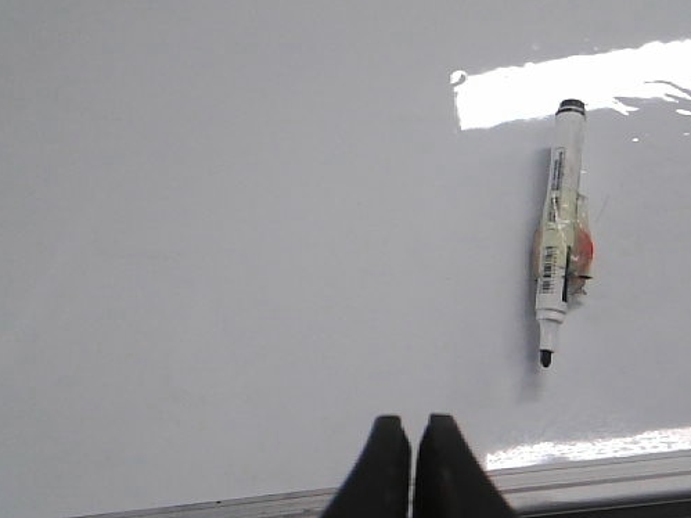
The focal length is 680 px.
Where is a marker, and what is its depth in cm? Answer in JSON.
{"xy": [558, 229], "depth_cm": 32.6}
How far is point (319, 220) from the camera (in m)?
0.355
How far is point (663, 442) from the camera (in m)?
0.317
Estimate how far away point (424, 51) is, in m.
0.388
